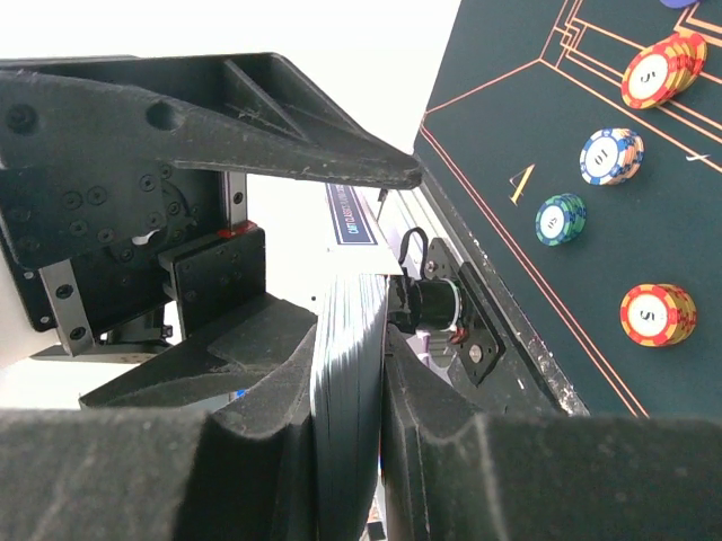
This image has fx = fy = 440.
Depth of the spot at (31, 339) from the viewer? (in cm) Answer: 16.0 cm
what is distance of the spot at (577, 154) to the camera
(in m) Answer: 0.370 m
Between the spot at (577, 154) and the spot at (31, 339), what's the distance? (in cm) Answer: 38.9 cm
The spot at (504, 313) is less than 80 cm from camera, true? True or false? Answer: true
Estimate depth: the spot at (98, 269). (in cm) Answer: 16.9 cm
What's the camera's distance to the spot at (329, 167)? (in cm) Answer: 13.7 cm
